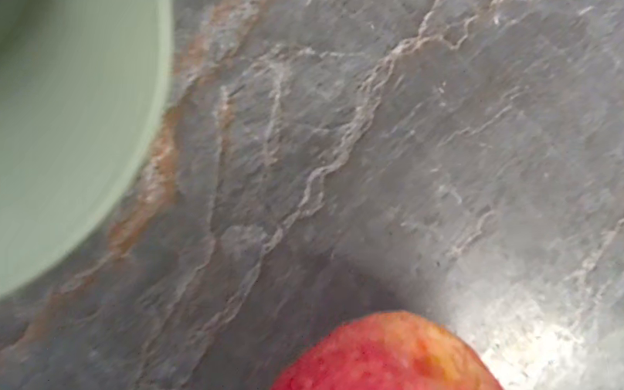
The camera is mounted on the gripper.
What's the distance to the point at x=568, y=20 from the camera position in millimetres? Digits only. 123
What is the Euclidean distance between the point at x=489, y=63 and the point at x=283, y=52 in millimetres? Digits only. 50
What's the range from the camera to the point at x=489, y=63 in millimetres? Digits only. 123
Using depth, how far is the point at x=101, y=283 from the point at x=61, y=221 in millimetres? Digits only. 64
